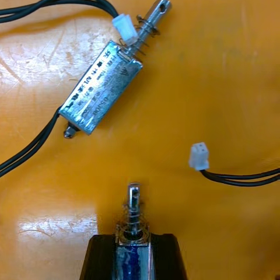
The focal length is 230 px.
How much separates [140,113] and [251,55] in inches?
1.88

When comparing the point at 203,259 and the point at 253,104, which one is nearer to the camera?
the point at 253,104

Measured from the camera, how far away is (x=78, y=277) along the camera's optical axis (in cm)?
11.6

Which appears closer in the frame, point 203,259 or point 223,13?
point 223,13

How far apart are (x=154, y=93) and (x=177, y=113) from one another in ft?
0.042

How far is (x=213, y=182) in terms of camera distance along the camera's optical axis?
0.102 m

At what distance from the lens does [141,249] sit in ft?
0.317

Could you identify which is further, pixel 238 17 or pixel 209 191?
pixel 209 191

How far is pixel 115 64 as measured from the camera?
73mm

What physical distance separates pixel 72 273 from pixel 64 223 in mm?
30

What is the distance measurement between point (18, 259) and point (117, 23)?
0.117 metres

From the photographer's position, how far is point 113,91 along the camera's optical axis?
0.246 ft

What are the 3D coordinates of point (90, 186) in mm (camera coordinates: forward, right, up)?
(101, -22, -20)

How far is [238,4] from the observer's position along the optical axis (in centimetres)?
8.2

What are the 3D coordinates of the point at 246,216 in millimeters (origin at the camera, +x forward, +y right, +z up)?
(107, 49, -35)

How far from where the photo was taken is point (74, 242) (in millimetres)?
110

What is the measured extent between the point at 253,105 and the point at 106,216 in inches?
3.11

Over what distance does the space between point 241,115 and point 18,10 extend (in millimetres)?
89

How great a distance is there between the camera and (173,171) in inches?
3.93

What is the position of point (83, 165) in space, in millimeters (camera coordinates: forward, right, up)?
(98, -24, -11)

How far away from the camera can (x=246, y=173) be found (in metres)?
0.100
